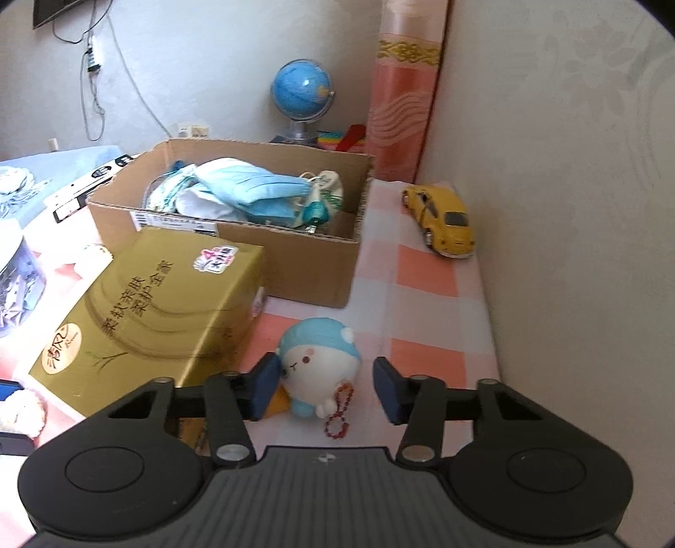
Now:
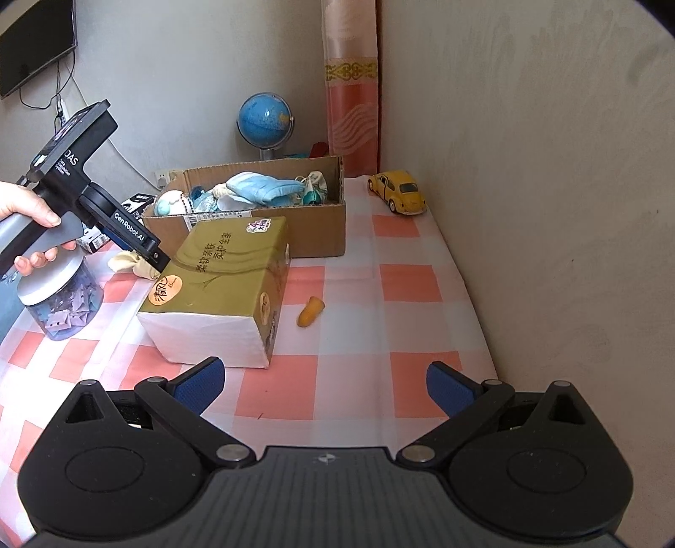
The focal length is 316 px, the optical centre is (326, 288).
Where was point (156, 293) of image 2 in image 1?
[51, 351]
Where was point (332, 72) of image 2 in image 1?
[386, 49]
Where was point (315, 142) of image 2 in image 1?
[353, 123]
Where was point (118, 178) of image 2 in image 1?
[138, 123]
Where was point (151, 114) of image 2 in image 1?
[182, 62]
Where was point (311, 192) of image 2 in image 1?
[316, 203]
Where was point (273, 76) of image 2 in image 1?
[320, 43]
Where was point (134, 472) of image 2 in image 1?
on the gripper
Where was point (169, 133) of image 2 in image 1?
[198, 85]
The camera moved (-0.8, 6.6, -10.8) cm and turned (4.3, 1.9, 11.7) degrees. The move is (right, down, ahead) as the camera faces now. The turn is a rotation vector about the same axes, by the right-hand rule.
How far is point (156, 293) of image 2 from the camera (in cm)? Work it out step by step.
Same point in image 1: (51, 351)
Lens distortion: too large to triangulate
Depth by eye ≈ 21.2 cm
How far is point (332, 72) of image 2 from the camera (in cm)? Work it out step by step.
Same point in image 1: (386, 49)
Lens distortion: too large to triangulate
Depth by eye ≈ 68.7 cm
